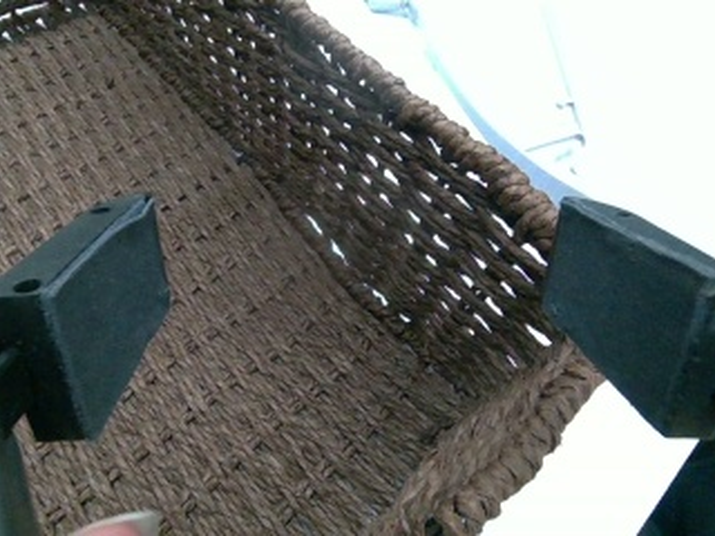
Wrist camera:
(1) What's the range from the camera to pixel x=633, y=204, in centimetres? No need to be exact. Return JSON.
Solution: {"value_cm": 32}
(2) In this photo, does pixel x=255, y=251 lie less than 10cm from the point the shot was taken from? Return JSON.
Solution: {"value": false}
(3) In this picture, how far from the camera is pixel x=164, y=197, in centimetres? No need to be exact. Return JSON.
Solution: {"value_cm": 26}
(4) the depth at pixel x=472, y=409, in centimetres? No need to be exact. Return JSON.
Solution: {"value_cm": 22}
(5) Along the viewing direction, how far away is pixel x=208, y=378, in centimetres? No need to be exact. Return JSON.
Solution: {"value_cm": 22}
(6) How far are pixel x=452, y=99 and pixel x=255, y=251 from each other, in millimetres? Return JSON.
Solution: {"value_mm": 184}
